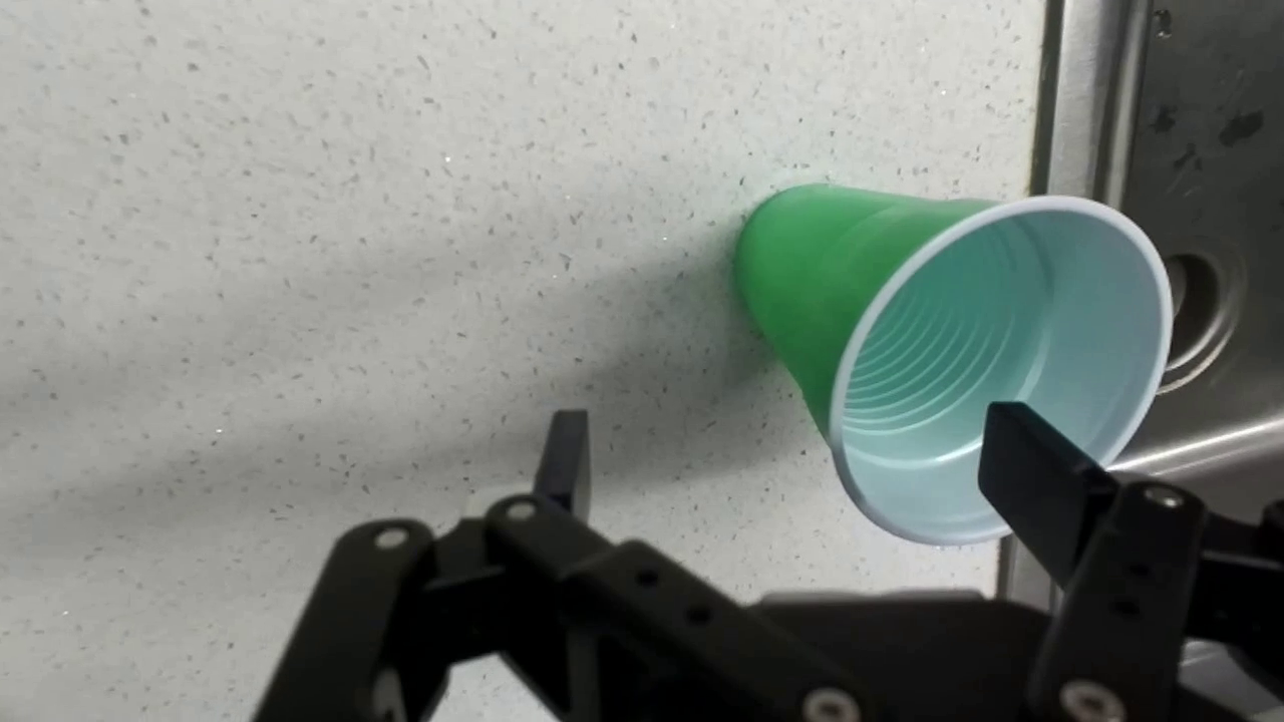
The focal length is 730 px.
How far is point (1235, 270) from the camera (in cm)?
33.5
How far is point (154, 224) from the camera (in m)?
0.228
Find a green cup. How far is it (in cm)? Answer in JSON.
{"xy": [938, 307], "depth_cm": 24.8}
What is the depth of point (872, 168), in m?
0.275
